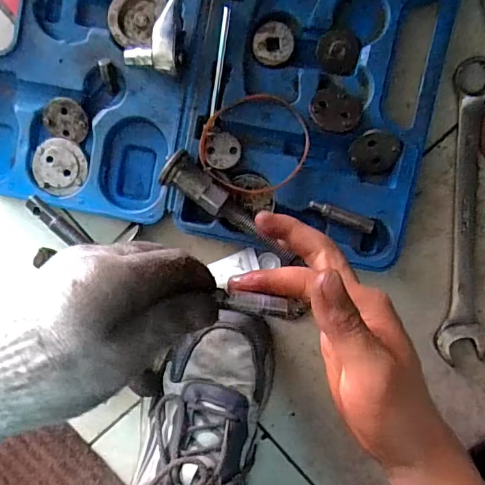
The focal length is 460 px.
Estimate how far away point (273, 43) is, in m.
0.378
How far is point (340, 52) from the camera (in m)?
0.377
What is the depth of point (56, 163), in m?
0.408
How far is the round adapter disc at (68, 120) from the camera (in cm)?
40.5
